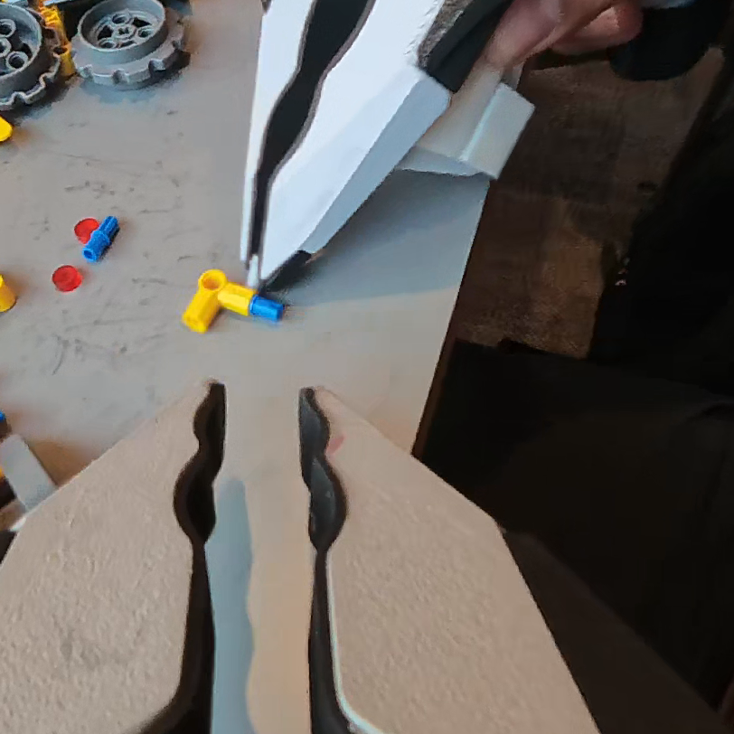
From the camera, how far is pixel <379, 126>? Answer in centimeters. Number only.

17.4

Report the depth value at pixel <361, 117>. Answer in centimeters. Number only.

17.4

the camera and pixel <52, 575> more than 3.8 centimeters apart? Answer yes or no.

yes

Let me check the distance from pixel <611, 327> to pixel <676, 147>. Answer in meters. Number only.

0.514

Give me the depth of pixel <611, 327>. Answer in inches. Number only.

33.1

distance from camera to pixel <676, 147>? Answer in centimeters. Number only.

122.6

